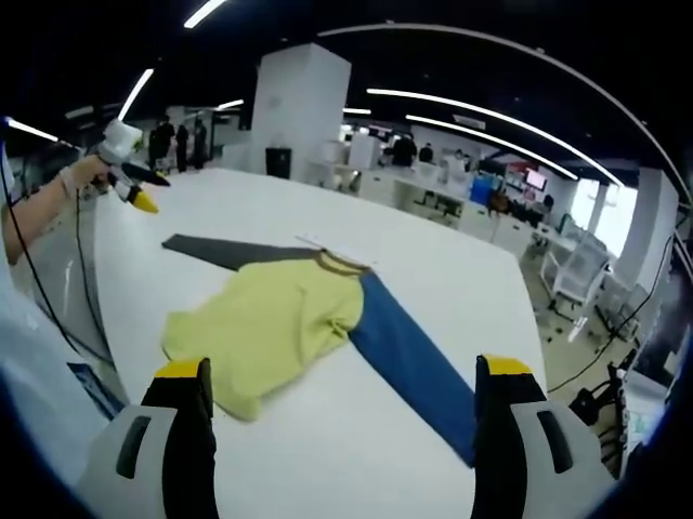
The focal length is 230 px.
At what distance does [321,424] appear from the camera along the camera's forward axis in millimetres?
223

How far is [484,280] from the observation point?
59.2 centimetres

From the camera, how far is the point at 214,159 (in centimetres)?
466.3

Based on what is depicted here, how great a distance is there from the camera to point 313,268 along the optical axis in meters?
0.524

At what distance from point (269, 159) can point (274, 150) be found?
132 mm

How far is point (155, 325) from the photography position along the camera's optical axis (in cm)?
28.8

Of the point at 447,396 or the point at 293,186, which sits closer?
the point at 447,396

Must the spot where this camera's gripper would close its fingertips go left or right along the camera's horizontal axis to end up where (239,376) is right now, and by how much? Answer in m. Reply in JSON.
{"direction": "left", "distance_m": 0.143}

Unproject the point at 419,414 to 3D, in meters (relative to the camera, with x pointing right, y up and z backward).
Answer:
(0.102, -0.205, -0.242)

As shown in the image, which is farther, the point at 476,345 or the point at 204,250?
the point at 204,250

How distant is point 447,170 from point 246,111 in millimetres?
3217

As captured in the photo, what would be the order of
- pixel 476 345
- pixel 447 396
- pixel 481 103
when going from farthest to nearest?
pixel 481 103 > pixel 476 345 > pixel 447 396

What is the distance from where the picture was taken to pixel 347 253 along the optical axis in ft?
2.030

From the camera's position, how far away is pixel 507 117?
306.1cm

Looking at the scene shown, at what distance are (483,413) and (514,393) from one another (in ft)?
0.054

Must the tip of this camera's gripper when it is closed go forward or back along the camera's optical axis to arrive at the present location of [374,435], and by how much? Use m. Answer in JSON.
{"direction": "forward", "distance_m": 0.088}

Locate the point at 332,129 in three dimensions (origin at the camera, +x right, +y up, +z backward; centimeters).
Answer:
(-14.8, 200.5, -309.7)

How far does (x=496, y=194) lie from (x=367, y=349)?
7.429 ft

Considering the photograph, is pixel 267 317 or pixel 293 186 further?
pixel 293 186

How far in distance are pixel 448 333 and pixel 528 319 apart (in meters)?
0.291

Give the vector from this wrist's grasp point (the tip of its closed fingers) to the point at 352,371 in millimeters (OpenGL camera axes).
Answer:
(3, -104, -174)

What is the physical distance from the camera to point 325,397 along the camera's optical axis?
0.850 ft

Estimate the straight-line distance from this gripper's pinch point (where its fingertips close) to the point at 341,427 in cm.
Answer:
17.4

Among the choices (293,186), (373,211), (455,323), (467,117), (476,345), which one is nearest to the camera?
(476,345)

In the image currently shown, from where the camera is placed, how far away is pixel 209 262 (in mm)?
484

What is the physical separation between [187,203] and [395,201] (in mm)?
2215

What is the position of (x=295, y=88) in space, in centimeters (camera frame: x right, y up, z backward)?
(-65.0, 236.0, -244.2)
